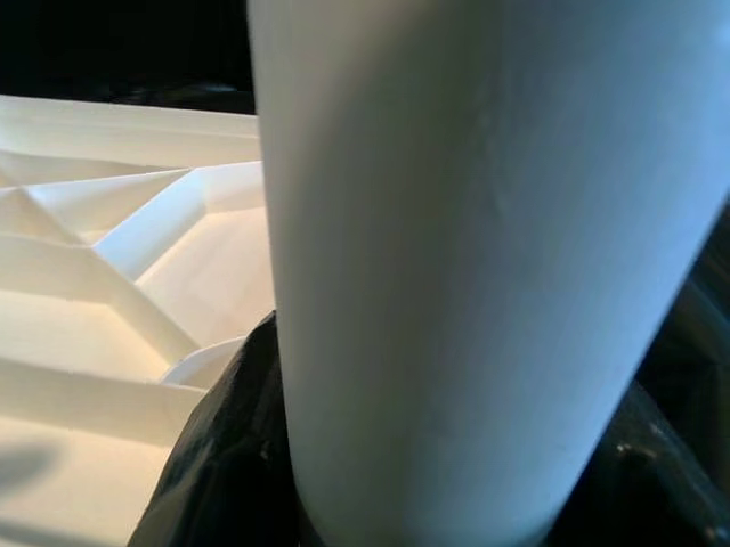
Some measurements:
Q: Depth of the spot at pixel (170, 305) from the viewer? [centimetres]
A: Around 20.0 cm.
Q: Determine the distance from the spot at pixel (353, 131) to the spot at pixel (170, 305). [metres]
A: ~0.179 m
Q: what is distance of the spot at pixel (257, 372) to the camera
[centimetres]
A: Depth: 6.4 cm.
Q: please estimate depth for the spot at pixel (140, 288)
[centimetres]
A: It's about 20.5 cm away.
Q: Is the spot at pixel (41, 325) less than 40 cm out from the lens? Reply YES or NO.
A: YES
